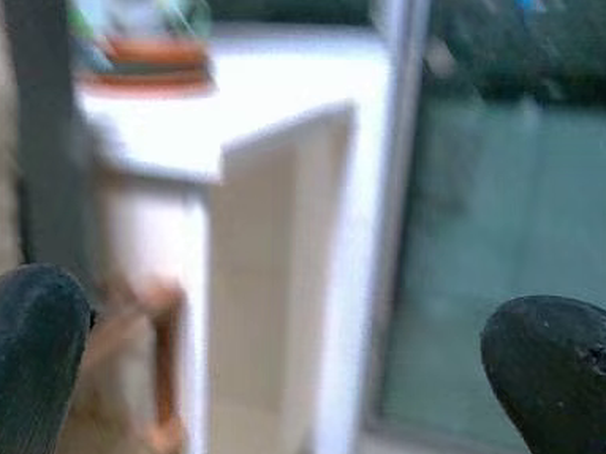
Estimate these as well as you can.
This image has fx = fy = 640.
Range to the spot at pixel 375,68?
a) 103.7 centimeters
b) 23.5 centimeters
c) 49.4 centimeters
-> a) 103.7 centimeters
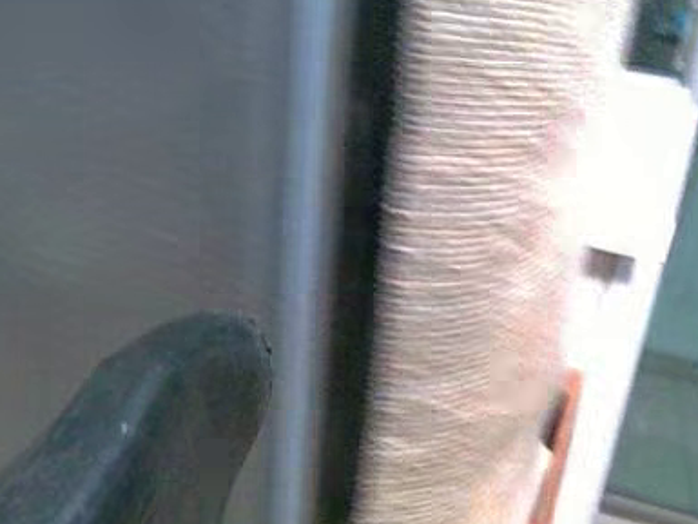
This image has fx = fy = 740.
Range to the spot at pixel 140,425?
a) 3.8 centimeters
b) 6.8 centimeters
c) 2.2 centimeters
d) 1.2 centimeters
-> b) 6.8 centimeters
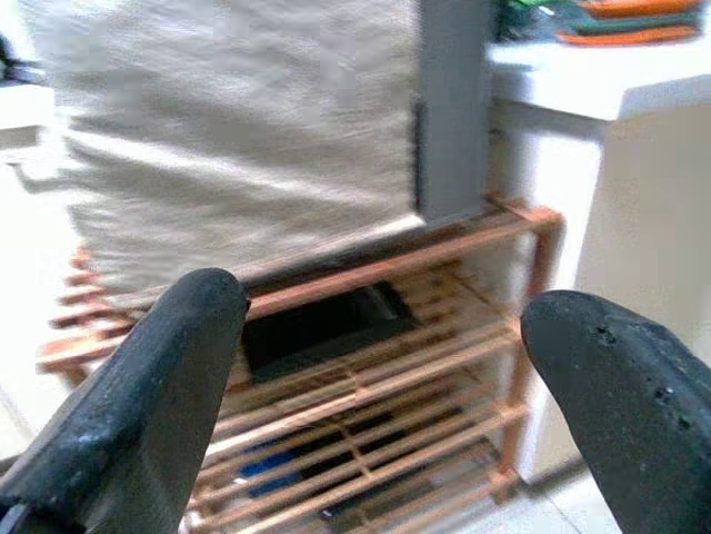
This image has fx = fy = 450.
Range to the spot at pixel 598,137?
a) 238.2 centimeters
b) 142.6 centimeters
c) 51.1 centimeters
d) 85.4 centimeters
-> c) 51.1 centimeters
